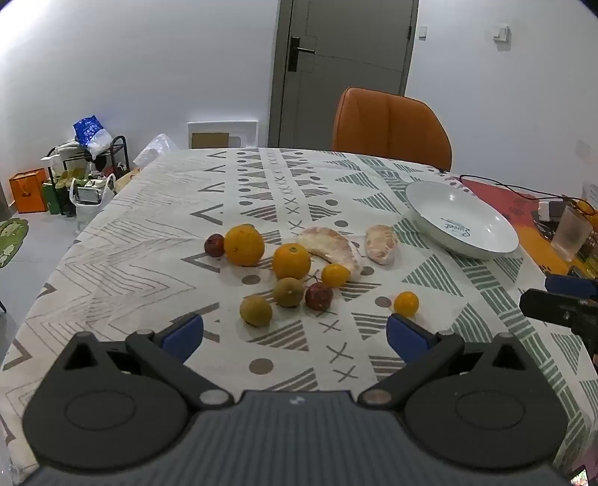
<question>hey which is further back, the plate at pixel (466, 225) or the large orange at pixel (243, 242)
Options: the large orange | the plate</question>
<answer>the plate</answer>
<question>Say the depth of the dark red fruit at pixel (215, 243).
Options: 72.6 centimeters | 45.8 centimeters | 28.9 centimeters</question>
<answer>28.9 centimeters</answer>
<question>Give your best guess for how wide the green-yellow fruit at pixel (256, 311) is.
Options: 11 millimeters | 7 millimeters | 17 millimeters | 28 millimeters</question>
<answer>28 millimeters</answer>
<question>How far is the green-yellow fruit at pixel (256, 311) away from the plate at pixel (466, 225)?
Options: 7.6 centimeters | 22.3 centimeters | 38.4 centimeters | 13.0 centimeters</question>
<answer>38.4 centimeters</answer>
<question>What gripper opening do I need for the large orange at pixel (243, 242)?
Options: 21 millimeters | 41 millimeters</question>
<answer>41 millimeters</answer>
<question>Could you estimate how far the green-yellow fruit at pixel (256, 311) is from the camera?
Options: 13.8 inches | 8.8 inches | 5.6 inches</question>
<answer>8.8 inches</answer>
